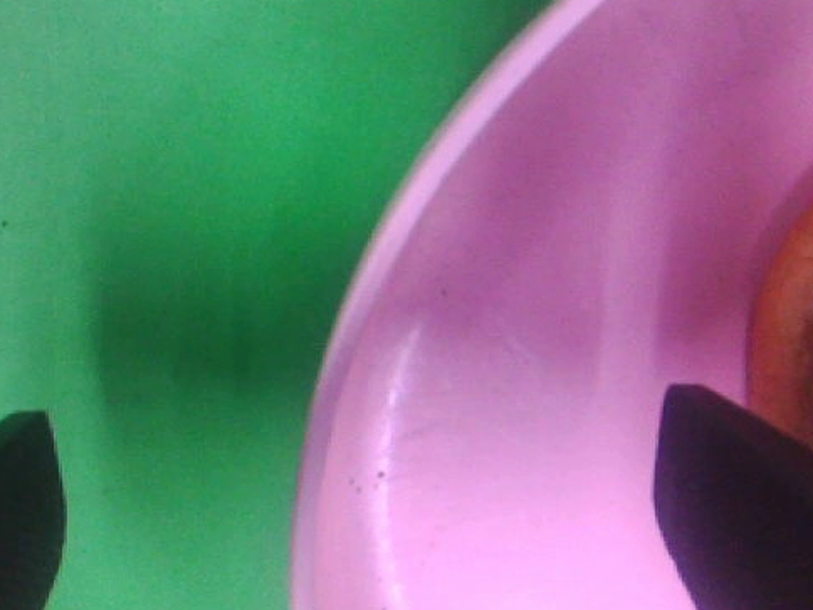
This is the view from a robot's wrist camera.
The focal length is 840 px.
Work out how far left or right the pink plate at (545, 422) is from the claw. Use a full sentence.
The lateral offset of the pink plate at (545, 422) from the gripper fingertips is 3.3 cm right.
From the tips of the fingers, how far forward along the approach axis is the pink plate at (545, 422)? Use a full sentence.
Along the tool axis, the pink plate at (545, 422) sits beyond the tool tip by 1.4 cm.
